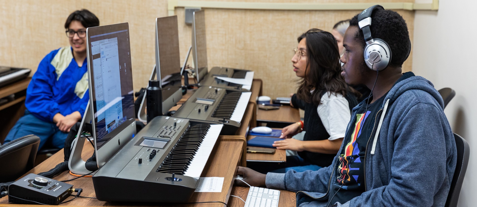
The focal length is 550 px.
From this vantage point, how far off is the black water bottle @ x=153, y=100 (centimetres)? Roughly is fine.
248 centimetres.
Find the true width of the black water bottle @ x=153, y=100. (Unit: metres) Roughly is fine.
0.07 metres.
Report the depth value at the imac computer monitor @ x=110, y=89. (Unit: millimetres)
2043 millimetres.
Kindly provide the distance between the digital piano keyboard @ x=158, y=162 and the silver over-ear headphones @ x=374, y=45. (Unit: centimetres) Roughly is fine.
83 centimetres.
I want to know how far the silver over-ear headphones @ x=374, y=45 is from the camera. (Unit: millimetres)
1760 millimetres.
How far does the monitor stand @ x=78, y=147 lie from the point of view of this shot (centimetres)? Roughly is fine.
209 centimetres.
